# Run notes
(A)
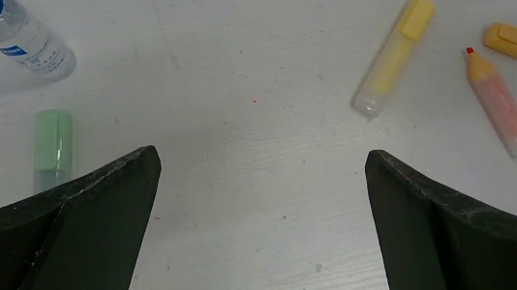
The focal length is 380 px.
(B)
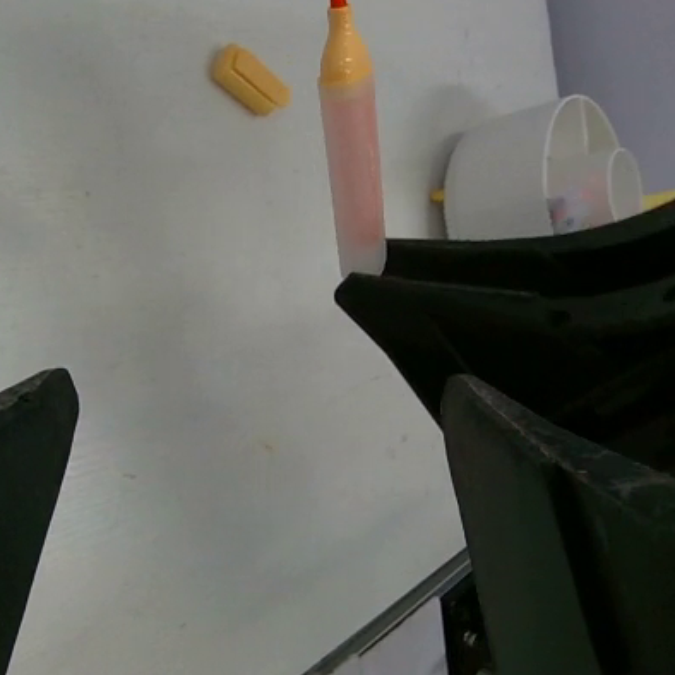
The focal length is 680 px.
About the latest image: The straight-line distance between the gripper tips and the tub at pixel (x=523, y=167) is 0.359 metres.
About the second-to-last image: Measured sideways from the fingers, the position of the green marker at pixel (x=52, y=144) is 0.155 metres left.
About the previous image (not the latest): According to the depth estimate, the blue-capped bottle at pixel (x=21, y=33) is 0.232 metres from the camera.
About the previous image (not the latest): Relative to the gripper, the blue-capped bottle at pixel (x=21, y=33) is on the left.
